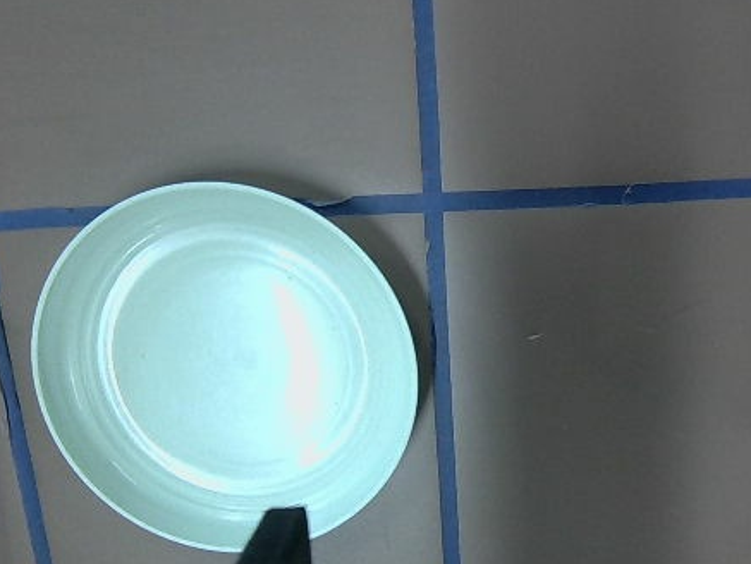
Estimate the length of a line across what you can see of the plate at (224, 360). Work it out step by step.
Physical span ≈ 19.5 cm
Edges: (38, 396), (409, 331)
Apparent span = √((409 - 38)² + (396 - 331)²) = 377 px
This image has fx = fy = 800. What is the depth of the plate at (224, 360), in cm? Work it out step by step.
Depth = focal length · physical span / apparent span = 800 · 19.5 / 377 = 41.4 cm
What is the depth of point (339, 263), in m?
0.40
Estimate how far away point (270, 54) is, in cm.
39.1
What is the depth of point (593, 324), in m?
0.42
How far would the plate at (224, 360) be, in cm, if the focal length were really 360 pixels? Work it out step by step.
Depth = focal length · physical span / apparent span = 360 · 19.5 / 377 = 18.6 cm
